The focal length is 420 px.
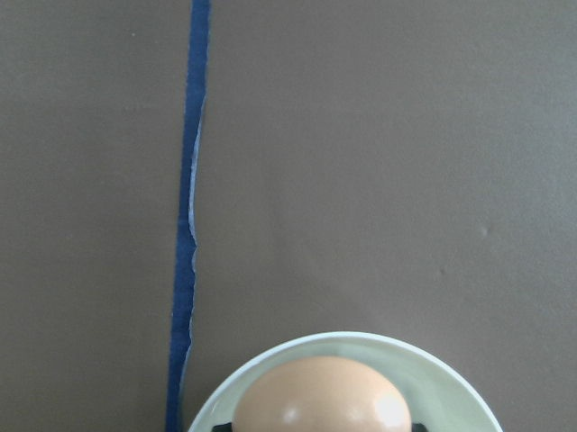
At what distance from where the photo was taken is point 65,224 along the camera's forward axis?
201 mm

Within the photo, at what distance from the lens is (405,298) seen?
19.9 centimetres

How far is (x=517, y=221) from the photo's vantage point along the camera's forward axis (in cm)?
20.3

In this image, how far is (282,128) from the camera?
207mm

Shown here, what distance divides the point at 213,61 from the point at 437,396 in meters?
0.186

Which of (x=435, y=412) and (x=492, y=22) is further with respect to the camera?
(x=492, y=22)

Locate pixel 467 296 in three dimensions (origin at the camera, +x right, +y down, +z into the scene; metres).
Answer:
(0.085, 0.037, 0.199)

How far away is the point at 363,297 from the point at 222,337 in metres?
0.069

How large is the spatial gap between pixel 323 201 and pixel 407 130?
0.055 meters

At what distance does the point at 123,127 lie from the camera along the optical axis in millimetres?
206

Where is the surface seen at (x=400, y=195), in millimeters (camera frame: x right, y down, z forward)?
(54, -11, 204)

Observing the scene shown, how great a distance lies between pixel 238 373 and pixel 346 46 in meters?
0.163

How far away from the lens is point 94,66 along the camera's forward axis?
0.208m

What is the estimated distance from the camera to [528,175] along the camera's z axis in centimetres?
20.6

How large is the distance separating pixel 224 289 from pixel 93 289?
0.062m

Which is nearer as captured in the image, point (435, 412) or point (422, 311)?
point (435, 412)

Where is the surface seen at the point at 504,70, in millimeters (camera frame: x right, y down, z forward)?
(109, -75, 211)

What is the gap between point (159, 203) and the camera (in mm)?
202

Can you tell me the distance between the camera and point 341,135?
0.207 m

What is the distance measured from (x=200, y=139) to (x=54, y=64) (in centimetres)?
8.3
